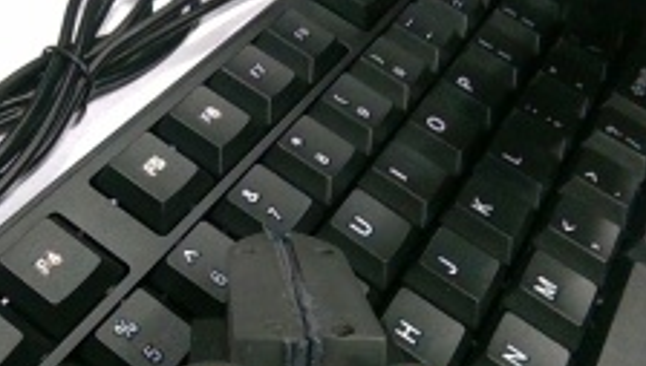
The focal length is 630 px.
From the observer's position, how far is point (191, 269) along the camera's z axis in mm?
112

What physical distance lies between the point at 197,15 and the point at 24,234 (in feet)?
0.31

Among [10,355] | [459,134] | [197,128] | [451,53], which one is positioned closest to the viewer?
[10,355]

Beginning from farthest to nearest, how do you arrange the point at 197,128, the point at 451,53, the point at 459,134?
the point at 451,53, the point at 459,134, the point at 197,128

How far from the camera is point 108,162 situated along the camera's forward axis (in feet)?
0.40

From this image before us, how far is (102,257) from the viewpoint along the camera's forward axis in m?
0.11

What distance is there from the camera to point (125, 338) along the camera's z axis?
0.329 feet

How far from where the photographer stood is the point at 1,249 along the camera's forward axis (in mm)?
105

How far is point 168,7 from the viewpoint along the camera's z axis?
168mm

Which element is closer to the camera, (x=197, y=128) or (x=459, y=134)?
(x=197, y=128)

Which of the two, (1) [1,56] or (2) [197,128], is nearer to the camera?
(2) [197,128]

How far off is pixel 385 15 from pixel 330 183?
0.222ft

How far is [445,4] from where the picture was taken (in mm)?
186

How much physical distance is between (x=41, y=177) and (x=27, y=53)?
44 millimetres

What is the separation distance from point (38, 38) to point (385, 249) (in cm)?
11.2

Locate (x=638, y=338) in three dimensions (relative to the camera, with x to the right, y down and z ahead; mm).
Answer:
(63, 32, 135)

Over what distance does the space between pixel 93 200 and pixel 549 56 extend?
13.1 centimetres

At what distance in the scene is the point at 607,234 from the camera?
0.490 feet

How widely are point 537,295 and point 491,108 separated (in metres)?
0.05

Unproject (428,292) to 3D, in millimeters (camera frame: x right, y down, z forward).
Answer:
(20, 22, 126)

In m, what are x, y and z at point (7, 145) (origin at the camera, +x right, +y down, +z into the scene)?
(-0.069, -0.009, 0.130)

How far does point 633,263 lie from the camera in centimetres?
14.7

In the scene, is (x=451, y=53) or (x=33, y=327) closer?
(x=33, y=327)
